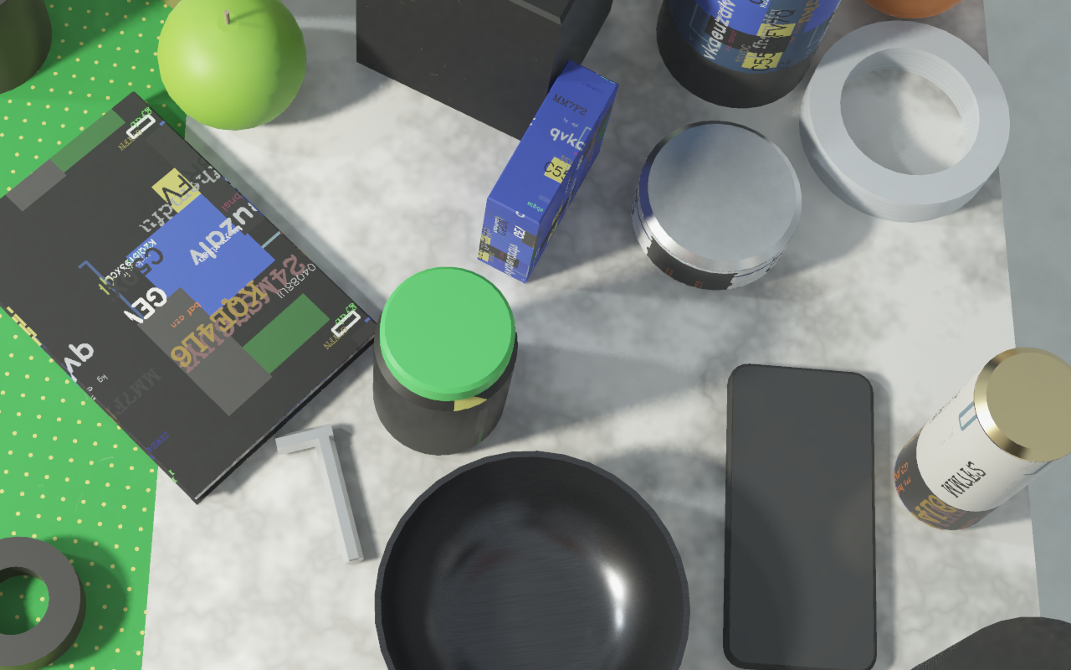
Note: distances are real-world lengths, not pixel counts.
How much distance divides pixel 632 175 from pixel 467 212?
9.2 centimetres

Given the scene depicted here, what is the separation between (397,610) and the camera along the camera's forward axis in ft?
2.734

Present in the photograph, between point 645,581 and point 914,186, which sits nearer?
point 645,581

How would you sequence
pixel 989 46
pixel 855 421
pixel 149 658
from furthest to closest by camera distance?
pixel 989 46 > pixel 855 421 > pixel 149 658

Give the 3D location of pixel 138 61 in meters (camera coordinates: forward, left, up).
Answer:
(0.947, 0.211, 0.145)

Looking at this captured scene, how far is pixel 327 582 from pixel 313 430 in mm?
75

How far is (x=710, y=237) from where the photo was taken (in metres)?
0.904

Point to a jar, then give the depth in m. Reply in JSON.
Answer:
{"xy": [443, 360], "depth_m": 0.801}

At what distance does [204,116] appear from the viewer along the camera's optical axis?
2.953 ft

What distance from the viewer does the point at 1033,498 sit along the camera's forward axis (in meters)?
1.580

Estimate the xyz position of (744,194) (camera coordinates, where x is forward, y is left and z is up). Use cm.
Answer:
(91.4, -10.7, 7.2)

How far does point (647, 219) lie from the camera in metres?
0.907

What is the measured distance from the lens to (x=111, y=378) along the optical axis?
2.857 feet

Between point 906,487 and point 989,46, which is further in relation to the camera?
point 989,46

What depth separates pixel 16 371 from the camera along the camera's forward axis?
883 millimetres

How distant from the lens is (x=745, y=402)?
90.4 cm

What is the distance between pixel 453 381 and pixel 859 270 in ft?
0.855

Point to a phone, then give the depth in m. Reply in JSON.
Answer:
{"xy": [799, 520], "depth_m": 0.885}

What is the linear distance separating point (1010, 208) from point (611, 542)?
0.937 m
